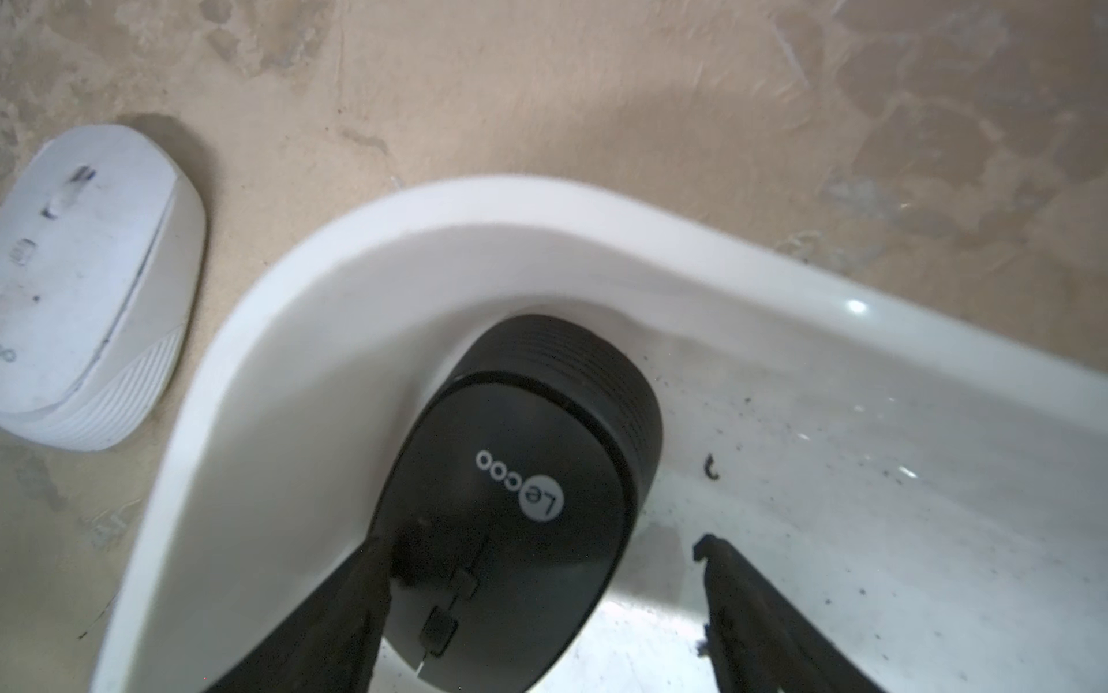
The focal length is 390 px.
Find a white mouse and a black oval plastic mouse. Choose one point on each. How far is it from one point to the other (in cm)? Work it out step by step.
White mouse: pixel (101, 212), depth ~ 11.5 cm
Black oval plastic mouse: pixel (513, 494), depth ~ 8.4 cm
Difference in the image plane ~ 14.1 cm
Depth difference = 11.5 - 8.4 = 3.1 cm
Total distance = sqrt(difference in the image plane**2 + depth difference**2) = sqrt(14.1**2 + 3.1**2) = 14.4 cm
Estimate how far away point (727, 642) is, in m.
0.09
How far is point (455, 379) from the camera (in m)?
0.09
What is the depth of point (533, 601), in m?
0.09
